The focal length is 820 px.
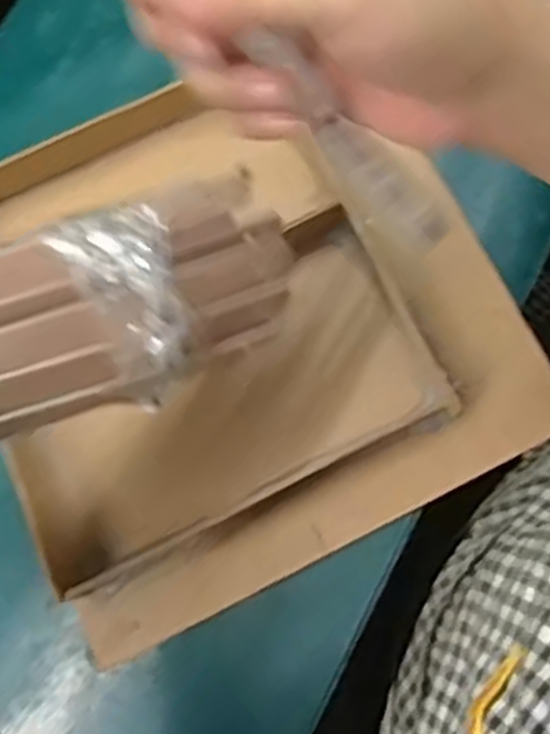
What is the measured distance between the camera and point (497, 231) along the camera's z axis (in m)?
0.423

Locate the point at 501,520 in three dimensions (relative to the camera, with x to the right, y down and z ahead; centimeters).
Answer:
(12.7, 8.3, 46.7)

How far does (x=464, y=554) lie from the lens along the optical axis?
18.15 inches

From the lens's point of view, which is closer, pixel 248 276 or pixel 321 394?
pixel 248 276

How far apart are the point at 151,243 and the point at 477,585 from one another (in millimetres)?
216

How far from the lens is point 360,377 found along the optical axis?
0.410 metres

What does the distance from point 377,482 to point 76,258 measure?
7.78 inches

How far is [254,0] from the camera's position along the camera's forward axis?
0.658 ft

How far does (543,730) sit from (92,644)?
238mm

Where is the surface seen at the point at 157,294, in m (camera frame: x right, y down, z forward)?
(-0.041, -0.027, 0.294)

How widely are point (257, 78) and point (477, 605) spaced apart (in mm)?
258

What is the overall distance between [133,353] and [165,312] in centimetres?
1.8

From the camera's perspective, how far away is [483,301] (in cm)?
41.3

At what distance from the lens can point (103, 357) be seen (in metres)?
0.294

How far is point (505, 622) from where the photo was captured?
1.094ft

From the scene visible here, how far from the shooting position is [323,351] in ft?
1.345

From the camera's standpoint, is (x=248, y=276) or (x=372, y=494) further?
(x=372, y=494)

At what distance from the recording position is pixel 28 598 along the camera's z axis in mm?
429

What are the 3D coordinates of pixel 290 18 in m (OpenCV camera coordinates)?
(0.004, -0.091, 0.203)

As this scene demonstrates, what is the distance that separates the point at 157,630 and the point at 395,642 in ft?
0.436
